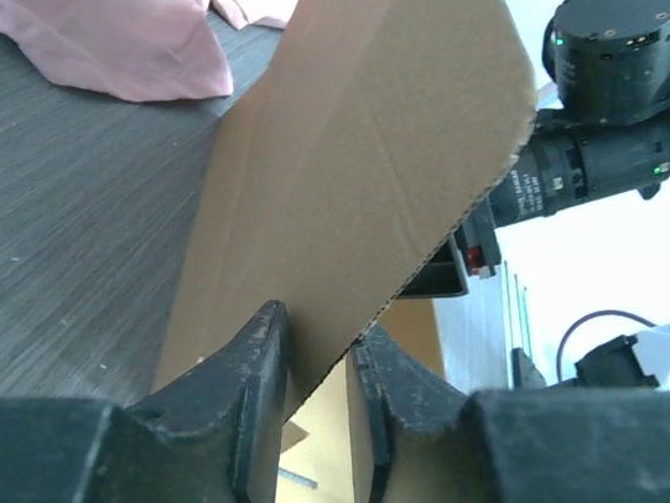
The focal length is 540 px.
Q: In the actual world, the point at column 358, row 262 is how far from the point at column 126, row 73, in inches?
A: Somewhere around 12.0 in.
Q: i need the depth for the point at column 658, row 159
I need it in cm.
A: The depth is 29.9 cm.
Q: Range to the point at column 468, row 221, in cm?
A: Its depth is about 32.3 cm.
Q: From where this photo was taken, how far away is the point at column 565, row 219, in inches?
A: Estimated at 32.6 in.
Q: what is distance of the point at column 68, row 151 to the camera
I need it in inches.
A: About 11.6 in.
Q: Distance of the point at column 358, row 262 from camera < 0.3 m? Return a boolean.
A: true
